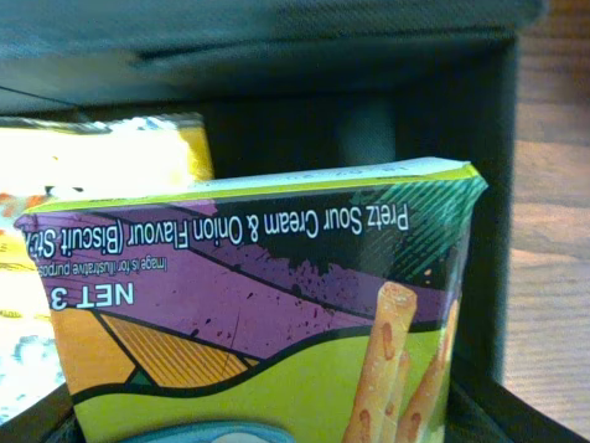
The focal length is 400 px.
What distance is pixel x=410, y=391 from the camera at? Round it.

Around 7 cm.

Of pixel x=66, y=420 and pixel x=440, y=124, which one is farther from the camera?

It's pixel x=440, y=124.

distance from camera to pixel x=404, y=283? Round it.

It's about 7 cm away.

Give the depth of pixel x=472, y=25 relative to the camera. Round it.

8 cm or so.

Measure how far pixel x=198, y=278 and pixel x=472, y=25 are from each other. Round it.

Best guess: 7 cm.

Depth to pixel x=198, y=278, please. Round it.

7 cm, roughly.

